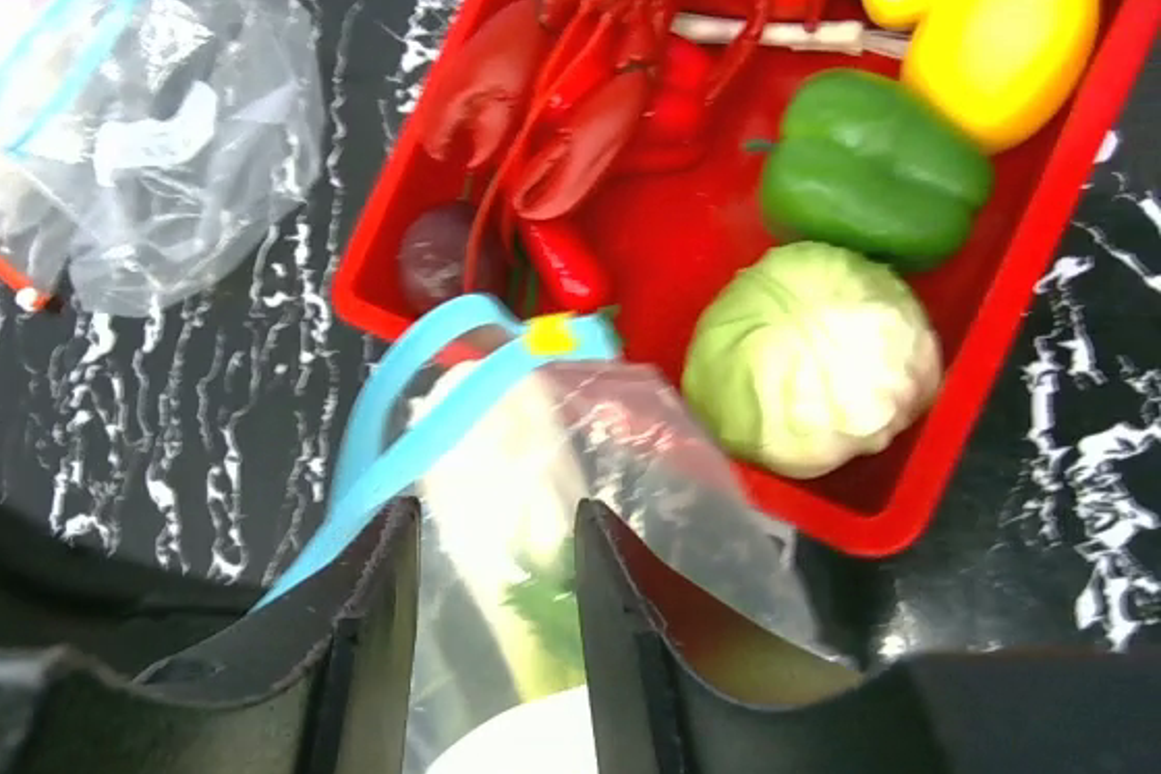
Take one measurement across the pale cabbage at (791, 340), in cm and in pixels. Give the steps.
Real size ≈ 8.9 cm
Edge pixels: (736, 278), (887, 446)
Size in pixels = √((887 − 736)² + (446 − 278)²) = 226 px
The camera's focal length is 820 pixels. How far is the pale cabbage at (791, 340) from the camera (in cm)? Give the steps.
Distance = focal length × real size ÷ size in pixels = 820 × 8.9 ÷ 226 = 32.3 cm
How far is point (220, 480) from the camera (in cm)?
52.4
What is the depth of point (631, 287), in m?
0.427
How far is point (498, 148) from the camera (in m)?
0.380
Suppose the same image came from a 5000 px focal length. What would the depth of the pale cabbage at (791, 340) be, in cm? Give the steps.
Distance = focal length × real size ÷ size in pixels = 5000 × 8.9 ÷ 226 = 196.9 cm
